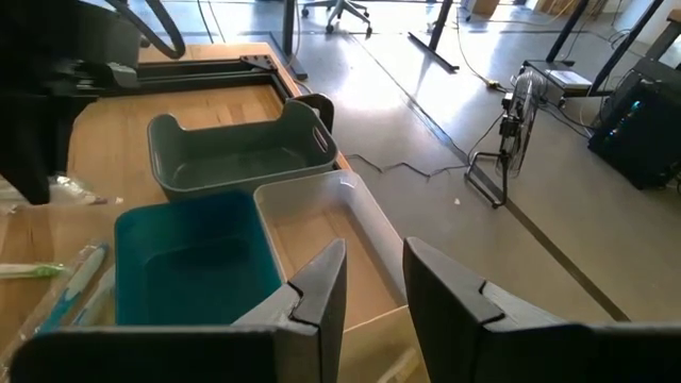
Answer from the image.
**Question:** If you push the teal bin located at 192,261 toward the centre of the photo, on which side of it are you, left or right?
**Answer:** left

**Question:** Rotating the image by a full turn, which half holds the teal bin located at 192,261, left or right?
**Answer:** left

